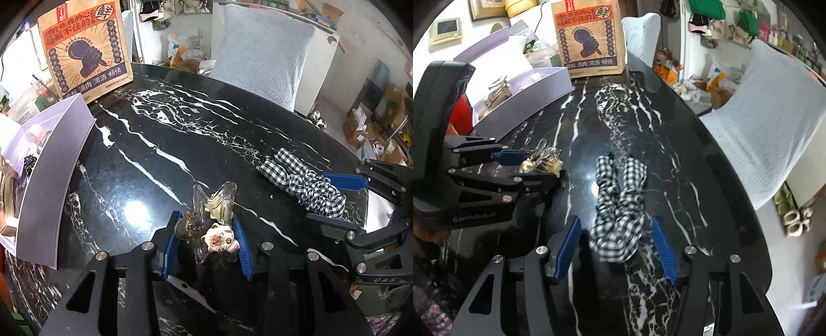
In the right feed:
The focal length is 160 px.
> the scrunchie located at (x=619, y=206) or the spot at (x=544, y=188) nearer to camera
scrunchie located at (x=619, y=206)
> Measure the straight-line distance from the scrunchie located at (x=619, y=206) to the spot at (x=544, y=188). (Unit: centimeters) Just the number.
7.7
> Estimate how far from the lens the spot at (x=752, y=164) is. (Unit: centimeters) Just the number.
43.5
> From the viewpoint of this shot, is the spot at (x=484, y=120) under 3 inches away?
no
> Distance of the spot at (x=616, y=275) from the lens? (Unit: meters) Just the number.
0.105
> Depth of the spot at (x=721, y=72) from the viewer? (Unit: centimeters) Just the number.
125.2
